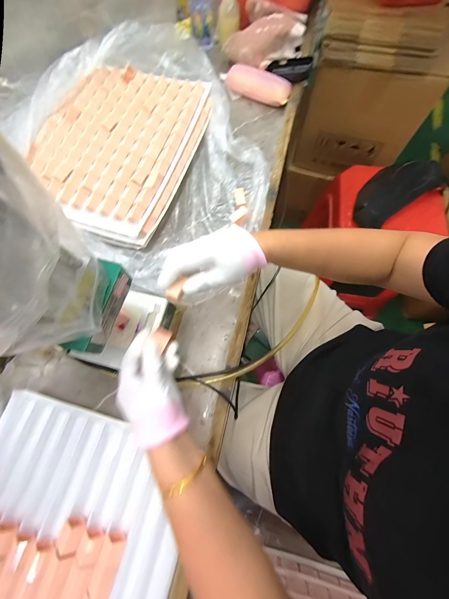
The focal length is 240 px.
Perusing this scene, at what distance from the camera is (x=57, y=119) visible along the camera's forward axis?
1.669 ft

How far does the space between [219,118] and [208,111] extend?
0.040 m

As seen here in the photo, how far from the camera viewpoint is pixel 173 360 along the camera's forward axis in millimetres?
320

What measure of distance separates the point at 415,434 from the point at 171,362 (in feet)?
0.863

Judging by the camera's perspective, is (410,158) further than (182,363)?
Yes

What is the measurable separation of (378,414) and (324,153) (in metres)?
0.839

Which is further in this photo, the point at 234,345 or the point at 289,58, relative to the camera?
the point at 289,58

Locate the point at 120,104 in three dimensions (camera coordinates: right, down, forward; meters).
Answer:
(-0.225, -0.421, 0.525)

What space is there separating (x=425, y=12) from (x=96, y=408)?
101.9 cm

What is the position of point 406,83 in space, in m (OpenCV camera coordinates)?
(0.446, -0.528, 0.596)

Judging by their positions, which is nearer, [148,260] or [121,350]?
[121,350]

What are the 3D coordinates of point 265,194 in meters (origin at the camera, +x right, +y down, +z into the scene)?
(0.077, -0.197, 0.457)

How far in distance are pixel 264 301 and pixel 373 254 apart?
253mm

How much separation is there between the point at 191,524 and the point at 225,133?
0.611 metres

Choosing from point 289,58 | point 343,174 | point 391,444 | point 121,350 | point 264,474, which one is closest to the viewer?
point 391,444

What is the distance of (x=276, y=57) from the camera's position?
1.843 feet

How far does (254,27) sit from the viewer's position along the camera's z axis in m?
0.555

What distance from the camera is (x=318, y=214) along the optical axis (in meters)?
1.041

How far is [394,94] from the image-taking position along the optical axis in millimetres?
624

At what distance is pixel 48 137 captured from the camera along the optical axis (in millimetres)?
484

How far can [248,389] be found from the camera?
1.791 ft

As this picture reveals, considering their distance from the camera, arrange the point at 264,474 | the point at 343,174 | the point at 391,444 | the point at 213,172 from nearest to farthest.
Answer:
1. the point at 391,444
2. the point at 264,474
3. the point at 213,172
4. the point at 343,174

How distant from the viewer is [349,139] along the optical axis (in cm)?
76.3
